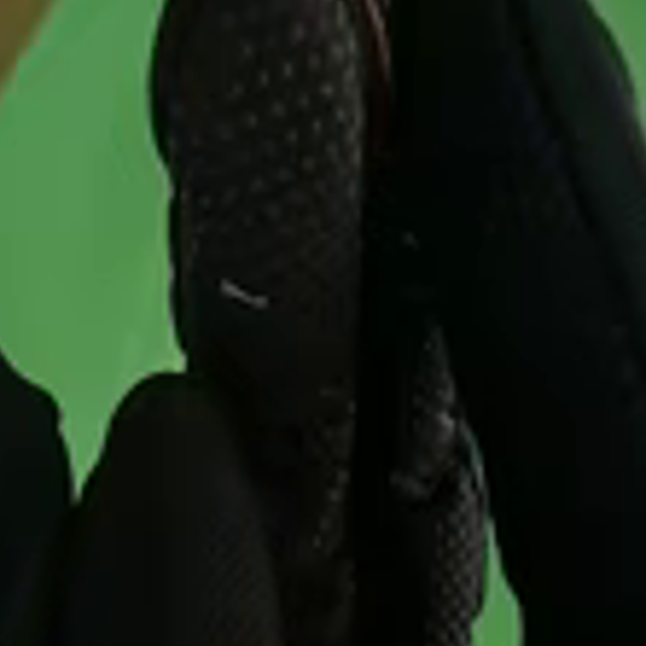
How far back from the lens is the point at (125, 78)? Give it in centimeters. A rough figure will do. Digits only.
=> 119
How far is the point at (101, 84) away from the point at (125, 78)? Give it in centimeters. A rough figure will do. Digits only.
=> 4
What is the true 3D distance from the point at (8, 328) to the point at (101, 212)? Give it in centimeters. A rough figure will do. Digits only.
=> 22
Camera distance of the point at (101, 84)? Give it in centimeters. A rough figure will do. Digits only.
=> 118
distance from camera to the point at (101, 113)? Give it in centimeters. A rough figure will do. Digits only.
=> 119
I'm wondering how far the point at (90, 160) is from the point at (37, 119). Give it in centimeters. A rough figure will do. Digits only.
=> 10
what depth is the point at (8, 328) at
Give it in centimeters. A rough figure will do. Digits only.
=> 118
